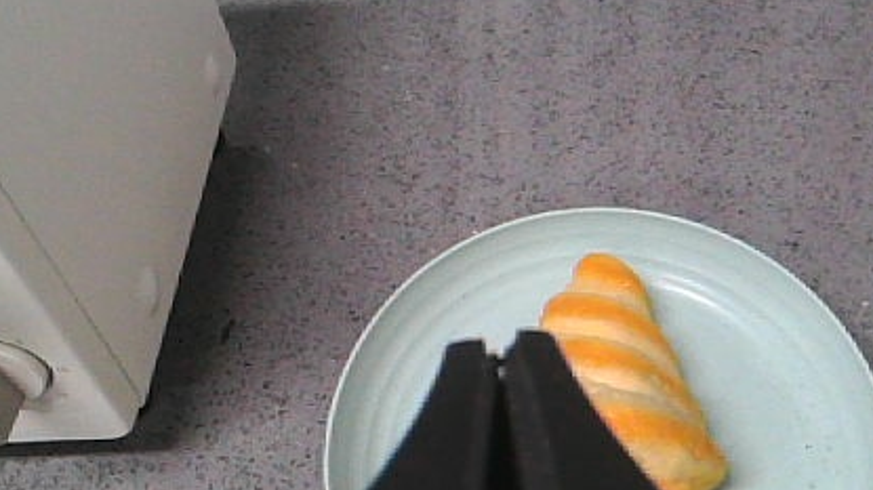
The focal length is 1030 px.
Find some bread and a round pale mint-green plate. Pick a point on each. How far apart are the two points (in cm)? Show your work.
Bread: pixel (621, 358), depth: about 36.5 cm
Round pale mint-green plate: pixel (781, 379), depth: about 40.1 cm
Offset across the image: about 6.8 cm
Depth offset = 40.1 - 36.5 = 3.6 cm
Distance = sqrt(offset across the image^2 + depth offset^2) = sqrt(6.8^2 + 3.6^2) = 7.7 cm
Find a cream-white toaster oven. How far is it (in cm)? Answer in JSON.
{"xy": [28, 51], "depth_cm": 31.6}
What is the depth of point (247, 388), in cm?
42.6
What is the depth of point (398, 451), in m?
0.09
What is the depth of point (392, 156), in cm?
51.0
